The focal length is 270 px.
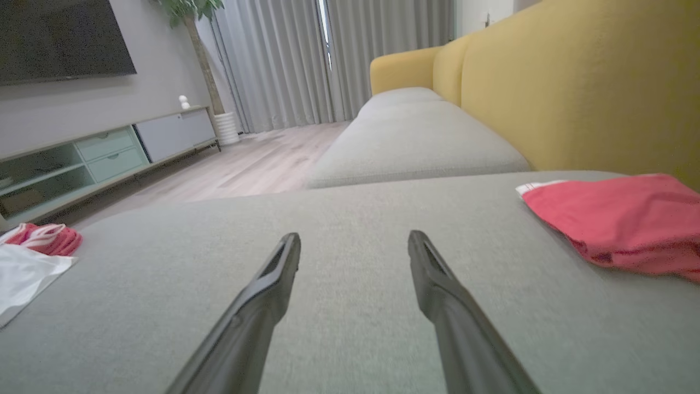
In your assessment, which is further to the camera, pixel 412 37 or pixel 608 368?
pixel 412 37

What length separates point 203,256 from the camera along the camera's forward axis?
33.2 cm

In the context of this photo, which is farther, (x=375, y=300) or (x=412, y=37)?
(x=412, y=37)

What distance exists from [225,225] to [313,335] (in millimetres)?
259

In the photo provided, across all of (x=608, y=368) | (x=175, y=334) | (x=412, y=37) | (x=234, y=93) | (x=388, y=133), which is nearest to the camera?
(x=608, y=368)

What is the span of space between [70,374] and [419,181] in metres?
0.478

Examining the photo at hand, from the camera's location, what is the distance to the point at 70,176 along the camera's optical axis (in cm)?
173.5

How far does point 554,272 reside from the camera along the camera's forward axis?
231 mm

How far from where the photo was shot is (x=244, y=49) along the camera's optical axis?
11.328ft

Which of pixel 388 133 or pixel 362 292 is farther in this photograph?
pixel 388 133

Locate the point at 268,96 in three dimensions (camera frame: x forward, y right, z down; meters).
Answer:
(3.680, -1.121, -1.677)

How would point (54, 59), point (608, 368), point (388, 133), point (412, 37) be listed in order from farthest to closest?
point (412, 37), point (54, 59), point (388, 133), point (608, 368)

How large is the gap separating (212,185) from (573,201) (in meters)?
2.087

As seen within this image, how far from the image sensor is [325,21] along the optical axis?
3194 millimetres

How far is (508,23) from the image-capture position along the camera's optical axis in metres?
0.835

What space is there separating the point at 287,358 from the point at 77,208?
2652 millimetres

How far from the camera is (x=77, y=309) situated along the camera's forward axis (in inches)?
11.26

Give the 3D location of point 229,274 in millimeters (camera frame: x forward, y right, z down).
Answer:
(292, -132, 61)

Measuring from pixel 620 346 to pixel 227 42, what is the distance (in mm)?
4410

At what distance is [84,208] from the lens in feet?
6.212

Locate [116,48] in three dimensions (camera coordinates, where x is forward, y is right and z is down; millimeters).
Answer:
(2122, -1934, -1407)

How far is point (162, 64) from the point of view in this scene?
268.3cm

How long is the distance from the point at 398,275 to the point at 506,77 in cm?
84.2
